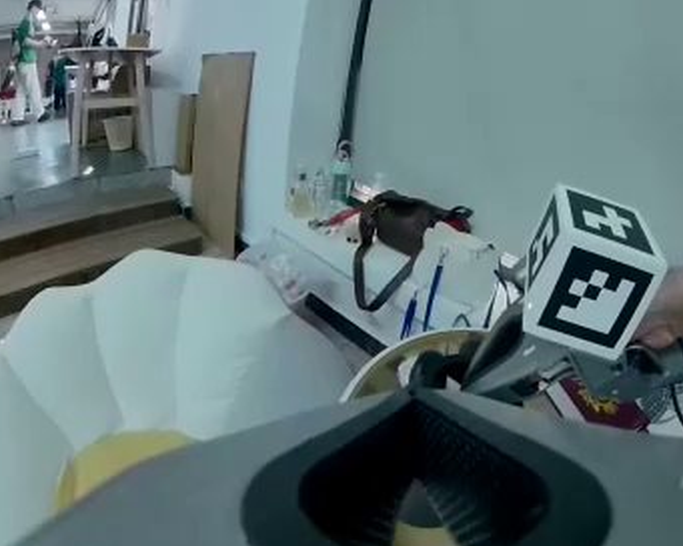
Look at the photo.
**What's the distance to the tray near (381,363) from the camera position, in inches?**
22.1

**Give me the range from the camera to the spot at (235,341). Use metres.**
0.621

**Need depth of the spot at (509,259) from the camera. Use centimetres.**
86.5

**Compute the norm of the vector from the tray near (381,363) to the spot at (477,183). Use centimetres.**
65.4

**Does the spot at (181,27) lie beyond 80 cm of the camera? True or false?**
true

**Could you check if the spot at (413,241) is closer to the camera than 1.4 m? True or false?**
true

